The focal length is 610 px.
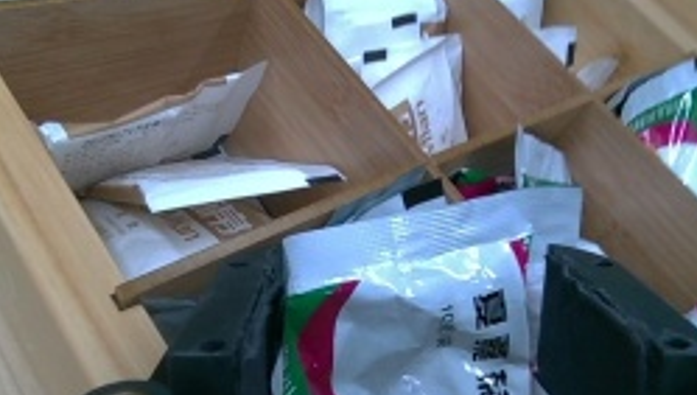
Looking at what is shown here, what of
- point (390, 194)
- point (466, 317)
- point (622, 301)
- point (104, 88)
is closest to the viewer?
point (622, 301)

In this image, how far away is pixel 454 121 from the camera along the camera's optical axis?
0.195m

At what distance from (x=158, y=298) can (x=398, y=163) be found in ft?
0.211

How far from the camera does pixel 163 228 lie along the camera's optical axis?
0.150 meters

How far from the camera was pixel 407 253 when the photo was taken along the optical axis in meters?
0.103

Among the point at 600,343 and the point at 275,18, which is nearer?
the point at 600,343

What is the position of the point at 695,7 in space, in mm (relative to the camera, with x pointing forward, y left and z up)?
(223, -126, 69)

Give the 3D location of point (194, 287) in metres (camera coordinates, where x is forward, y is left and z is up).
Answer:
(0.088, 0.022, -0.013)

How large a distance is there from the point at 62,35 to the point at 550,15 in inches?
7.32

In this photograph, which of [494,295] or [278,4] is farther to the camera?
[278,4]

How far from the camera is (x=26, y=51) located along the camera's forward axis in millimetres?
134

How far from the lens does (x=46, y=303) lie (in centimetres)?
9.3

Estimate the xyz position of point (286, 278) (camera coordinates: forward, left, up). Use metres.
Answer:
(0.089, 0.009, -0.012)

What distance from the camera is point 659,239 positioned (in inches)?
6.67

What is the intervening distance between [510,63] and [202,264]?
0.443 ft

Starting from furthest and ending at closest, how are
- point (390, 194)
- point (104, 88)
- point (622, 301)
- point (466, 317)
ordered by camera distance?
point (104, 88), point (390, 194), point (466, 317), point (622, 301)

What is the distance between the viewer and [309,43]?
15.3 centimetres

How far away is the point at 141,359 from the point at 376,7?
126mm

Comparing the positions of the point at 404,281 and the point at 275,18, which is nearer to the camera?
the point at 404,281

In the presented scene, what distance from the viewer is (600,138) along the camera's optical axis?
17.5 centimetres

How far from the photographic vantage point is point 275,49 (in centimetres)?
16.2

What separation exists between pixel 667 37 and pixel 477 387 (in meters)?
0.175

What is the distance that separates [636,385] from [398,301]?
1.41 inches
